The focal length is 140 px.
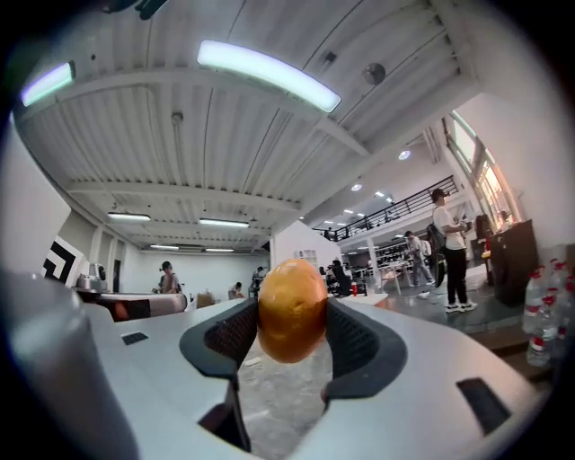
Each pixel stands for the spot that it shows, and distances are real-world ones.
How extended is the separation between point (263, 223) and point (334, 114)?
12.085 ft

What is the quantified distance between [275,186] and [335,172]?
124.5cm

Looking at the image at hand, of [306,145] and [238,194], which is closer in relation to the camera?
[306,145]

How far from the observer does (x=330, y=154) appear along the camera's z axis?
2.065 m

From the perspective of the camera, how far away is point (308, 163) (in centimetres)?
223.3

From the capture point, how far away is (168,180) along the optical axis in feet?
6.315

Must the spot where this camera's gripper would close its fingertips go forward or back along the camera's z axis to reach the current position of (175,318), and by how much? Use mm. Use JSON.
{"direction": "back", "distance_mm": 56}

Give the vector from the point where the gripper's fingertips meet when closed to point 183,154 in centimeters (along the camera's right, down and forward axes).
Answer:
(-155.5, -120.6, 144.1)

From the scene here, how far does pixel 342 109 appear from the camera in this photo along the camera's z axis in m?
1.300

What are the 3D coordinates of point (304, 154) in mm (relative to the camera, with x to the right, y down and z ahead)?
(236, -1259, 2013)

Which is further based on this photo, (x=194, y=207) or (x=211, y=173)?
(x=194, y=207)

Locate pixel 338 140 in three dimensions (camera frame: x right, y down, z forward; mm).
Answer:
(742, -1392, 1777)

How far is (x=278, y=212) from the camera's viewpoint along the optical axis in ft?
12.804

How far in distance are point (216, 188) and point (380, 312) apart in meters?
2.998

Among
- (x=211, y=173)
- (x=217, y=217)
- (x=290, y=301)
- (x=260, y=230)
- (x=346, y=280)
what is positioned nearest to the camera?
(x=290, y=301)

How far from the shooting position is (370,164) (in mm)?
1934

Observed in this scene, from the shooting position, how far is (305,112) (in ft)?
3.779

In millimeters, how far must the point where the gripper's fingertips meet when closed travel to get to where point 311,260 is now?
5960

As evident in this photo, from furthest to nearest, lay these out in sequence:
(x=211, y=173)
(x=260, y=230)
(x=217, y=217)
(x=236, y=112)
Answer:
(x=260, y=230) > (x=217, y=217) > (x=211, y=173) > (x=236, y=112)

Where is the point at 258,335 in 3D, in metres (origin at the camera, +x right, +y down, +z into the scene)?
(-0.025, 0.085, 0.094)

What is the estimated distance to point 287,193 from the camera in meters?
3.084

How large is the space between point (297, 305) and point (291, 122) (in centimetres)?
199.0

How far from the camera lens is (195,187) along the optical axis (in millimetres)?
2297

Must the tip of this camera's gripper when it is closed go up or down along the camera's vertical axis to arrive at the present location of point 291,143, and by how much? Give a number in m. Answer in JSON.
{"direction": "up", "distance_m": 1.348}

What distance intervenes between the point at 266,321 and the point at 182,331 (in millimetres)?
59

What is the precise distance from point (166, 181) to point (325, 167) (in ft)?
9.819

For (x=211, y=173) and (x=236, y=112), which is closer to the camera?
(x=236, y=112)
